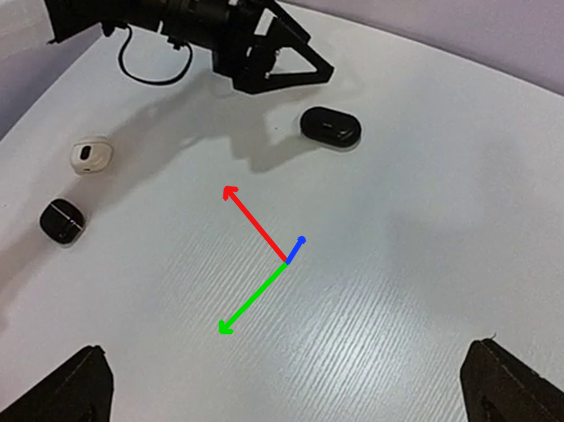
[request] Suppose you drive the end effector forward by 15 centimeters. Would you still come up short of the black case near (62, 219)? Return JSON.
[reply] {"estimate": true}
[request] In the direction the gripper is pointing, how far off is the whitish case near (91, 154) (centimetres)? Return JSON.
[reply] {"estimate_cm": 36.9}
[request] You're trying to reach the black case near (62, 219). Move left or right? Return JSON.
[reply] {"estimate": "left"}
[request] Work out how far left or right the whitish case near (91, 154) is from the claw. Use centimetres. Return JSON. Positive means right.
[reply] {"right_cm": -22.0}
